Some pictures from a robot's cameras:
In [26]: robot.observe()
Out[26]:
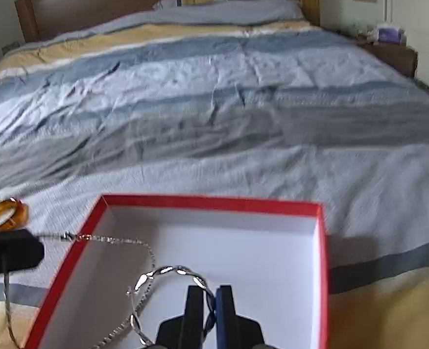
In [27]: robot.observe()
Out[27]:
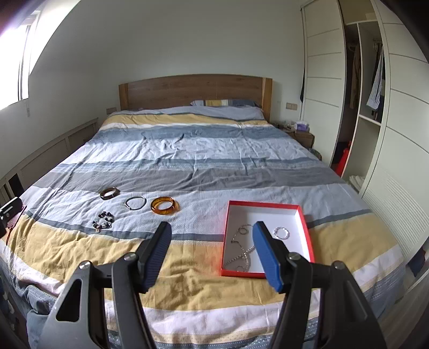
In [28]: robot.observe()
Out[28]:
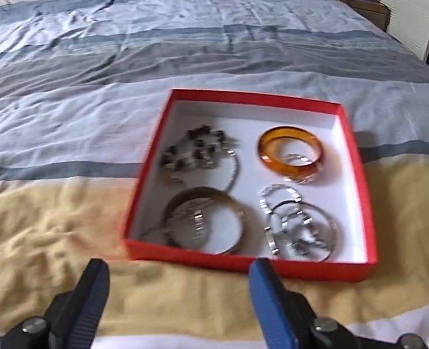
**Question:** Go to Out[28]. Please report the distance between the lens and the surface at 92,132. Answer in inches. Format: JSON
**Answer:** {"answer_in": 14.3}

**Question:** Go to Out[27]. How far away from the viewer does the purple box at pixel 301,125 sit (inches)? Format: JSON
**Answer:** {"answer_in": 67.1}

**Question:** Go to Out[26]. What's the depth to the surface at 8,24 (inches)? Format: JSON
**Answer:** {"answer_in": 61.3}

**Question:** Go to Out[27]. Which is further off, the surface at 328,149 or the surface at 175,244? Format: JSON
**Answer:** {"answer": "surface at 328,149"}

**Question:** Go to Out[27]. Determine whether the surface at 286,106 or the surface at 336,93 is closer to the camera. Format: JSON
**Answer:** {"answer": "surface at 336,93"}

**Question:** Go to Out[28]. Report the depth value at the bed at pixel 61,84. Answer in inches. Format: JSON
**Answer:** {"answer_in": 17.9}

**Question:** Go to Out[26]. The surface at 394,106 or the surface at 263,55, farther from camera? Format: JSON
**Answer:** {"answer": "surface at 263,55"}

